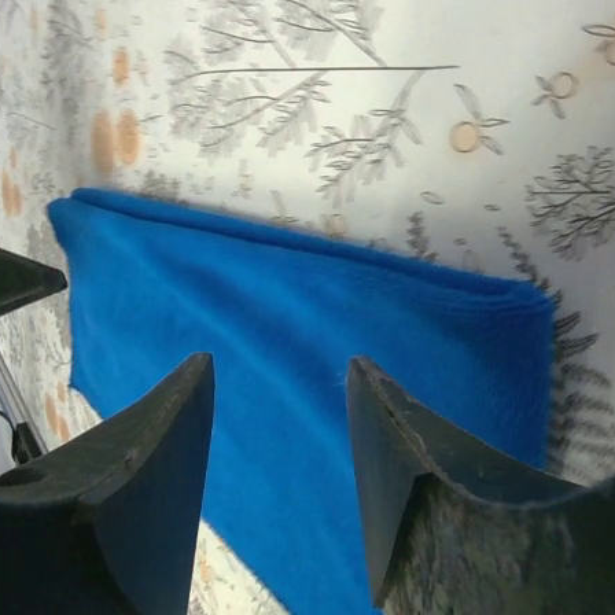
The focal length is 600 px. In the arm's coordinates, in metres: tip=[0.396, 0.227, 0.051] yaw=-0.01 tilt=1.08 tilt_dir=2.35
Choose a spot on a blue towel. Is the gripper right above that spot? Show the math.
Blue towel: at (194, 282)
Where the gripper would land: (417, 329)
Gap right in the image ≈ -0.130 m
Gap up in the image ≈ -0.005 m (as if seen from straight overhead; perspective puts the point's pixel above the landing spot)
Image right, in the arm's axes = (cos(yaw), sin(yaw)) = (cos(-0.01), sin(-0.01)) = (1.000, -0.010)
Image up, in the arm's axes = (-sin(yaw), cos(yaw)) = (0.010, 1.000)
Move = gap right × image right + gap up × image up = -0.130 × (1.000, -0.010) + (-0.005) × (0.010, 1.000) = (-0.130, -0.004) m
New position = tip + move = (0.396, 0.227) + (-0.130, -0.004) = (0.266, 0.223) m
Distance to move = √((-0.130)² + (-0.004)²) = 0.130 m
Lined up (within 0.02 m)? 0.130 ≥ 0.02, so no
